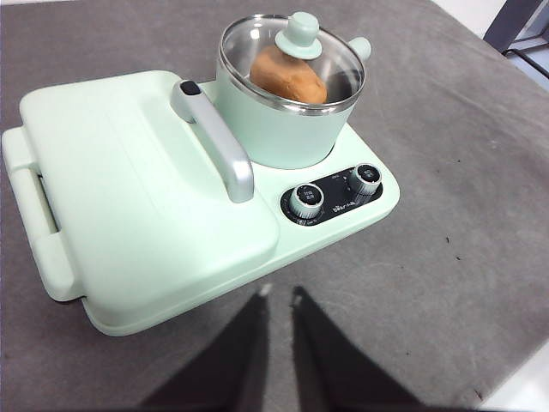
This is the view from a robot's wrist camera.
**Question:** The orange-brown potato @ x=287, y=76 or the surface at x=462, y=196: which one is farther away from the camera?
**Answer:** the surface at x=462, y=196

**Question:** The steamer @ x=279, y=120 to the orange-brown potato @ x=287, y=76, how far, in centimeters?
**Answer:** 5.7 centimetres

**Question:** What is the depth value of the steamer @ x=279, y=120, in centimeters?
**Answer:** 37.9 centimetres

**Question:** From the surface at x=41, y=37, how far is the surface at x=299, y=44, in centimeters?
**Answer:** 41.1 centimetres

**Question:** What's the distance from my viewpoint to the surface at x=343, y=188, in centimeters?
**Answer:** 43.7 centimetres

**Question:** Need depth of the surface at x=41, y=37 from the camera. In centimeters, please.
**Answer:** 56.0 centimetres

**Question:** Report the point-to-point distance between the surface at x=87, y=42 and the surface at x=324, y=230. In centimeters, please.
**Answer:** 45.8 centimetres

